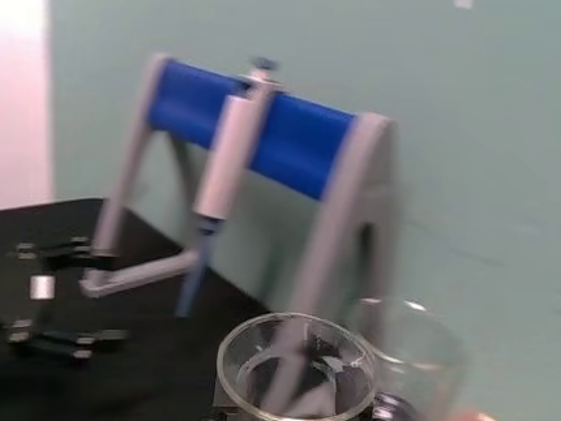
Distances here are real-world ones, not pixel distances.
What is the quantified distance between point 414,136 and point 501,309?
16.0cm

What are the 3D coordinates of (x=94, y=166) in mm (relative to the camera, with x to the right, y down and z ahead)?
(-337, -80, 923)

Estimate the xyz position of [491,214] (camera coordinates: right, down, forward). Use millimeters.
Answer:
(165, 3, 406)

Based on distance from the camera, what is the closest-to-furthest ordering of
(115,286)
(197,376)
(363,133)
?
(363,133)
(197,376)
(115,286)

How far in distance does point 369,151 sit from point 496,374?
8.66 inches

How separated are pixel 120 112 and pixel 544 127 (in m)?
0.638

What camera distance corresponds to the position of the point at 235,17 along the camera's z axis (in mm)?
586

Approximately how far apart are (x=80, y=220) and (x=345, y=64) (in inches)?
18.61

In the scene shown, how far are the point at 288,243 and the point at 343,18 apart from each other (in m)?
0.241

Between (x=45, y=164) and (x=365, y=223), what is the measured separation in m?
0.882

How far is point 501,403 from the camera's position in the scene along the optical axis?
0.421m

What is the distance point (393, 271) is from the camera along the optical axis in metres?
0.482

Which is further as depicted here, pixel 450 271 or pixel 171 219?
pixel 171 219

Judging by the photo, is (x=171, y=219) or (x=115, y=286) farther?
(x=171, y=219)

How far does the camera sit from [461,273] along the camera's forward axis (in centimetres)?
43.2

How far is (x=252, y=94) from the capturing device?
413 millimetres

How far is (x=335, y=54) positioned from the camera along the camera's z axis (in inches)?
19.40

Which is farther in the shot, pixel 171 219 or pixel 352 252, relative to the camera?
pixel 171 219

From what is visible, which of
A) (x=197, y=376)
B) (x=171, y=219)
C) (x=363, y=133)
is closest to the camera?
(x=363, y=133)

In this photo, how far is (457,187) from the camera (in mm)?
423

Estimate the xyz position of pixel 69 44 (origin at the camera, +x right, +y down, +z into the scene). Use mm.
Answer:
(-379, -298, 918)

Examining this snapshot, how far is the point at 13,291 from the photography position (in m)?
0.349

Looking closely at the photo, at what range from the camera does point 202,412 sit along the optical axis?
0.443 meters
